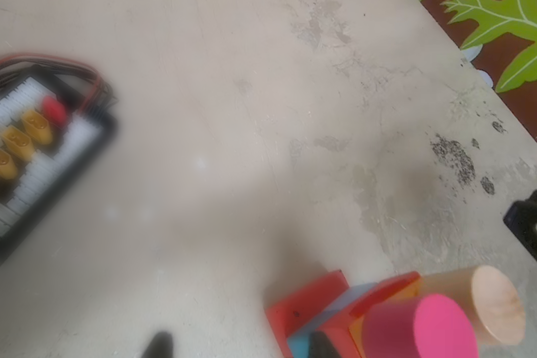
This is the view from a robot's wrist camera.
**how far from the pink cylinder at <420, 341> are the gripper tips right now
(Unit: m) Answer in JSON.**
{"result_m": 0.073}

